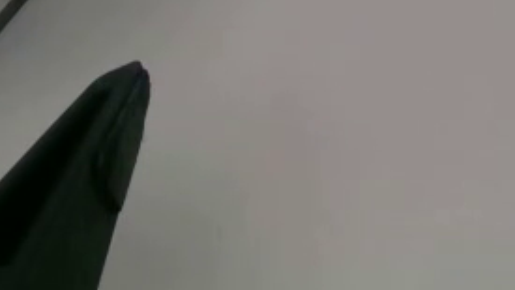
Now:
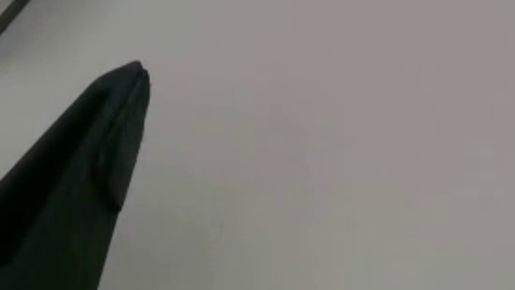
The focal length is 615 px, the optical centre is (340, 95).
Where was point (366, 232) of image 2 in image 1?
[369, 232]
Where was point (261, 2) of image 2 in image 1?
[261, 1]
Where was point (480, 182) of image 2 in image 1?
[483, 181]
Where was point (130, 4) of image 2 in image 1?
[129, 3]
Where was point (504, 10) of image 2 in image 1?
[507, 8]
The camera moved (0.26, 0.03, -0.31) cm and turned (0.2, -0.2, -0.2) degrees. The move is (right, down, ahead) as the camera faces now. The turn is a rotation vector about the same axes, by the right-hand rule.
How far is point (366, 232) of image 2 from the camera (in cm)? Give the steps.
Same point in image 1: (369, 232)
Lens distortion: small
Corrected for the turn = (369, 232) rotated by (-0.2, 0.2, 0.2) degrees = (371, 234)
Parallax in x = 371 - 366 = 5 px, too small to triangulate
Depth ~ 36.4 cm
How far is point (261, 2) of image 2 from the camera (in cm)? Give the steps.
Same point in image 1: (261, 1)
Lens distortion: small
Corrected for the turn = (261, 1) rotated by (-0.2, 0.2, 0.2) degrees = (264, 3)
Parallax in x = 264 - 261 = 3 px, too small to triangulate
Depth ~ 47.2 cm
